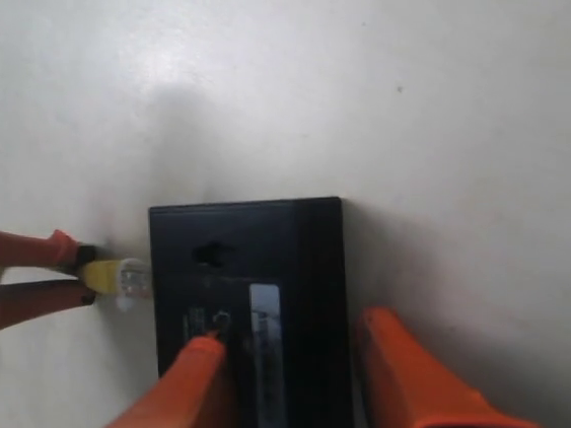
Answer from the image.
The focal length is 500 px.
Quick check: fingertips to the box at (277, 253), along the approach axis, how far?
The along-axis distance from the fingertips to the box at (277, 253) works out to 14 mm.
